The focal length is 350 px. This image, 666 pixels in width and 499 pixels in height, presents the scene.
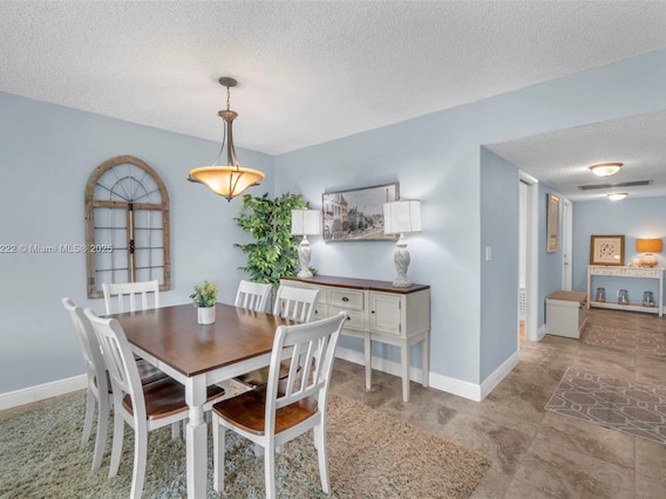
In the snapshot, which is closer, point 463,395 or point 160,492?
point 160,492

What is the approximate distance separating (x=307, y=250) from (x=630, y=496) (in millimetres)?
2998

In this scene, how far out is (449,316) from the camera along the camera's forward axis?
303 cm

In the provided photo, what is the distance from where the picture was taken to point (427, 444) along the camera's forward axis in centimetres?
223

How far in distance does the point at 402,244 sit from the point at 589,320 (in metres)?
4.34

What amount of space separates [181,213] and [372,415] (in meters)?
2.73

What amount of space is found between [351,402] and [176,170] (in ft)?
9.37

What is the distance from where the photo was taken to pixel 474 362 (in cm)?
289

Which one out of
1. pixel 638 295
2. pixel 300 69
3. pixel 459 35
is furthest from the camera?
pixel 638 295

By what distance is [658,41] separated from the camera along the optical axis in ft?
6.47

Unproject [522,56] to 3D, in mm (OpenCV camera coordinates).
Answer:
(1165, -1185, 2142)

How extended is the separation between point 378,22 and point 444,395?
9.06 ft

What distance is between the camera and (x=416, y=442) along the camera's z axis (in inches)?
88.8

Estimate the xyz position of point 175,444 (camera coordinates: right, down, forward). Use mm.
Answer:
(-988, 1225, 2217)

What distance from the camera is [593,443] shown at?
222cm

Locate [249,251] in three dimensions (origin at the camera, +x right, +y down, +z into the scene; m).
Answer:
(-0.98, 0.02, 4.15)

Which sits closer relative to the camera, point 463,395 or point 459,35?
point 459,35

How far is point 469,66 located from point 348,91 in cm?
87

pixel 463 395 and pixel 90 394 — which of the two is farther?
pixel 463 395

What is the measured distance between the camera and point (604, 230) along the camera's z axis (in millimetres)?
6501

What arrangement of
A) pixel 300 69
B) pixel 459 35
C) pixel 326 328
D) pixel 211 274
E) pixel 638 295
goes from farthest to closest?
pixel 638 295 > pixel 211 274 > pixel 300 69 > pixel 459 35 > pixel 326 328

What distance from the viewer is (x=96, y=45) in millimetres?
2056

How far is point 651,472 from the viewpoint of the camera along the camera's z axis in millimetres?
1939
